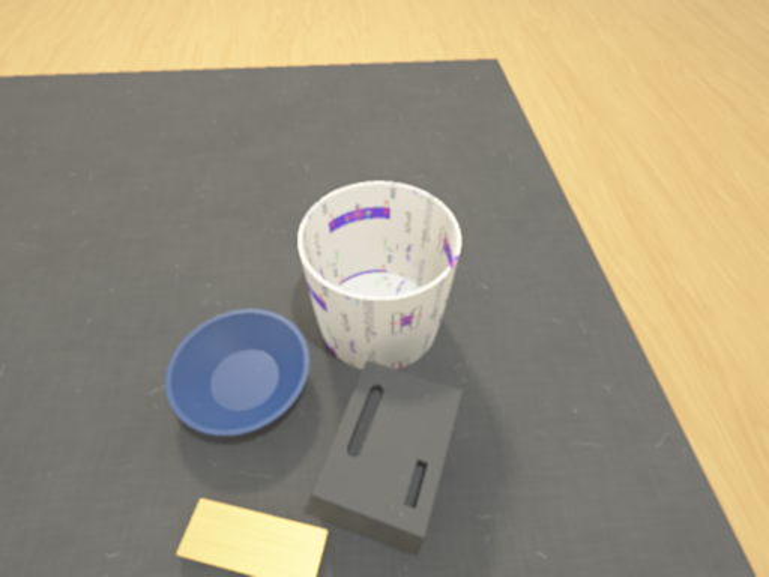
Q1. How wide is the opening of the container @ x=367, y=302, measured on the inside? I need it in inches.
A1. 3

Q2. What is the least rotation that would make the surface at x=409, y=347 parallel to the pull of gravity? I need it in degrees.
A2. 4

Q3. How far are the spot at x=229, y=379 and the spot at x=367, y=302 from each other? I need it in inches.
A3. 5

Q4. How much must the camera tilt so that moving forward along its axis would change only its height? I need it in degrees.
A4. 38

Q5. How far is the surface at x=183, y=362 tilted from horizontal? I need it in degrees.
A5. 42

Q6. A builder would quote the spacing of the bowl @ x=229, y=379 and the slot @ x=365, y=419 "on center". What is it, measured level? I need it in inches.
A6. 3

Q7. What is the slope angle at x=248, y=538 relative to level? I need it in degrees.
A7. 0

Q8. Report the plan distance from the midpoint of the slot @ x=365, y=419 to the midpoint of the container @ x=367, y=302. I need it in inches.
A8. 4

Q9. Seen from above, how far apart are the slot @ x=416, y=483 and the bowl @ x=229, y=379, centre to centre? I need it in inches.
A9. 5

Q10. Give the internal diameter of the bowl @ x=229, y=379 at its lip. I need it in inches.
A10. 3

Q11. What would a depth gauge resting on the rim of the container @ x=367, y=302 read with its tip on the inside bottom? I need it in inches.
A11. 3

